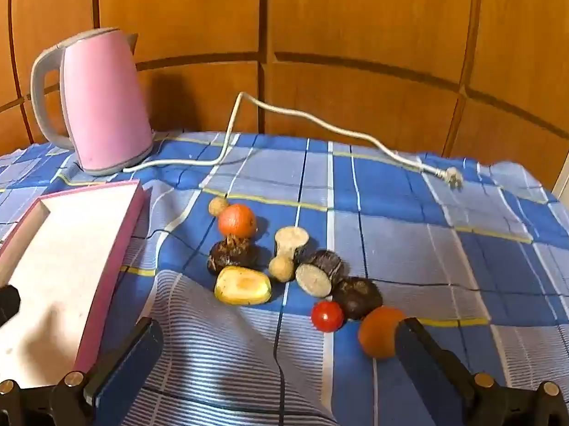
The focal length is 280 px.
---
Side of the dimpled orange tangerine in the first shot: right.
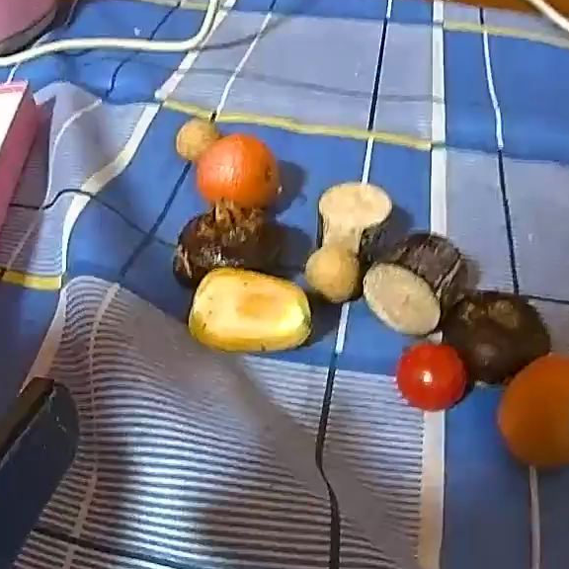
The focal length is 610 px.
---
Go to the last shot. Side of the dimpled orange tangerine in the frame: right.
